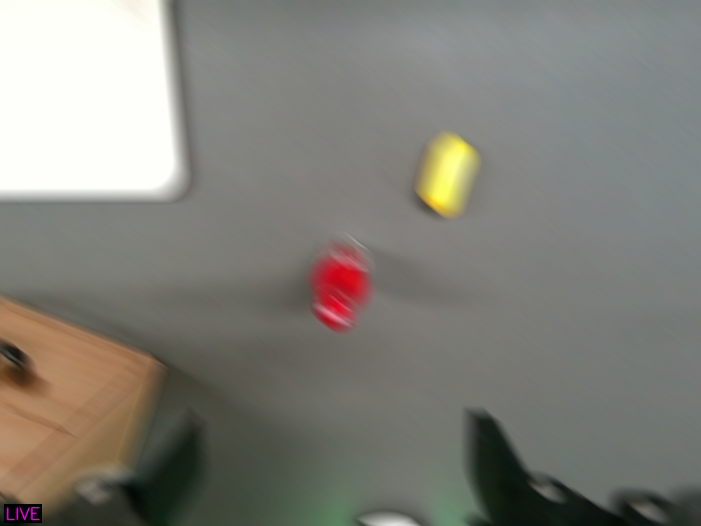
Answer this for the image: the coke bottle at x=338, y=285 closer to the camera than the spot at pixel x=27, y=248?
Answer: yes
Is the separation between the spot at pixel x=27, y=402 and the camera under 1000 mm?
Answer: yes
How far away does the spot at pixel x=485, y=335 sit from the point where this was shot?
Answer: 579 mm
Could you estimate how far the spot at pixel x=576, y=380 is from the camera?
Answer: 592 mm
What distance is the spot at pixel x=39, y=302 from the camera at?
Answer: 590 mm
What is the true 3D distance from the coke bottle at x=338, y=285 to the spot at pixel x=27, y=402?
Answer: 333 mm
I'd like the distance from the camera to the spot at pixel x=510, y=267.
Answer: 554 mm
